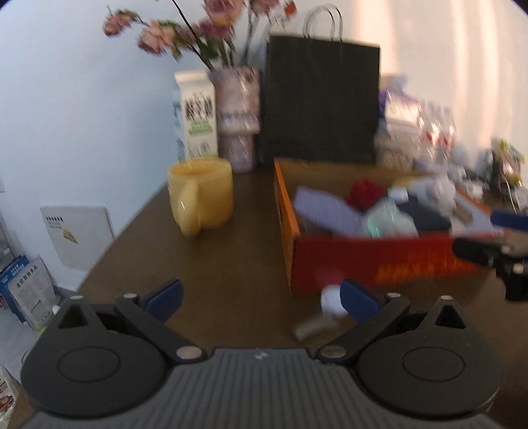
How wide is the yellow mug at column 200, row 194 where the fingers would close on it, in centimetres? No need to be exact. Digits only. 9
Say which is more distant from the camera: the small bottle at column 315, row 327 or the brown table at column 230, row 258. brown table
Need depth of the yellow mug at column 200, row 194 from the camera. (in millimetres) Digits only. 318
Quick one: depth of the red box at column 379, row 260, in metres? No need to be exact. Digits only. 0.22
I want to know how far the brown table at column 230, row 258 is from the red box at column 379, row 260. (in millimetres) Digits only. 169
